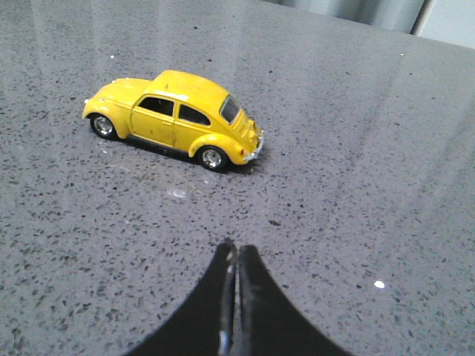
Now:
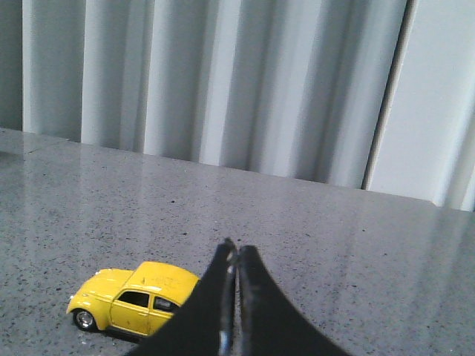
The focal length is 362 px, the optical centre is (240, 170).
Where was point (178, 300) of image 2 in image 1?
[208, 110]
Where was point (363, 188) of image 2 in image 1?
[413, 33]
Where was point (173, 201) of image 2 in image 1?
[195, 27]
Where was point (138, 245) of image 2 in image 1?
[158, 66]
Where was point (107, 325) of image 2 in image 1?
[129, 133]
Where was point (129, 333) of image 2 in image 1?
[153, 143]
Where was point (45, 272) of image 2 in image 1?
[57, 81]
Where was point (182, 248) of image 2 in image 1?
[208, 73]
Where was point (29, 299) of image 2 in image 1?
[41, 104]
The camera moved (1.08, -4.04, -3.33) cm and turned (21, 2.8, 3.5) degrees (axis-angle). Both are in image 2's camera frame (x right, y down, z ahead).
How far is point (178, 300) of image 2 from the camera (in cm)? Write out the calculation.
Match in image 1: (208, 110)
Lens distortion: small
With the camera's turn undone = (208, 110) rotated by (-21, -2.8, -3.5) degrees = (190, 247)
Shift in y = 247 - 300 = -53 px
Pixels from centre = 247 - 170 = 77 px
Depth = (focal length × move down - pixels from centre × move ahead) / shift = (362 × (-4.04) - 77 × (-3.33)) / (-53) = (-1462.48 - (-256.41)) / (-53) = -1206.07 / (-53) = 22.8 cm
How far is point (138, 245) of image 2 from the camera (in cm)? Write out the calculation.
Match in image 1: (158, 66)
Lens distortion: small
With the camera's turn undone = (158, 66) rotated by (-21, -2.8, -3.5) degrees = (140, 207)
Shift in y = 207 - 245 = -38 px
Pixels from centre = 207 - 170 = 37 px
Depth = (focal length × move down - pixels from centre × move ahead) / shift = (362 × (-4.04) - 37 × (-3.33)) / (-38) = (-1462.48 - (-123.21)) / (-38) = -1339.27 / (-38) = 35.2 cm
